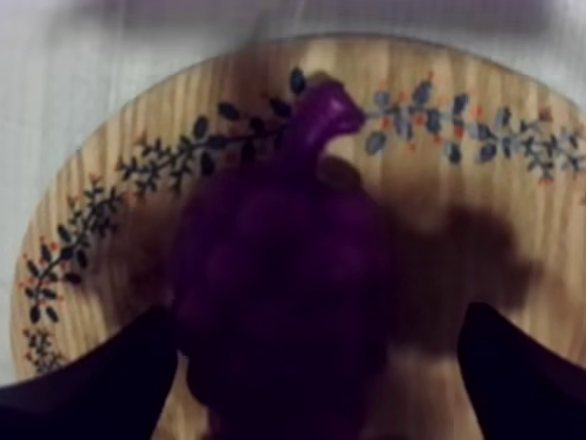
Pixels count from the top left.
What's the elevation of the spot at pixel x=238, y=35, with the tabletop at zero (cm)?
It's 0.0 cm up.
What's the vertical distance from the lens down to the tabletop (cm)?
It's 14.3 cm up.
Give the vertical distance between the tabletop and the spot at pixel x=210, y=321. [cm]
Its height is 4.7 cm.
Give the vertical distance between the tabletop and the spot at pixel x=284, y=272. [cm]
It's 4.7 cm up.
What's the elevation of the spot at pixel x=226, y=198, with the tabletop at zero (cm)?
Its height is 4.0 cm.
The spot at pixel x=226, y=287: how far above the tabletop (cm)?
It's 4.8 cm up.
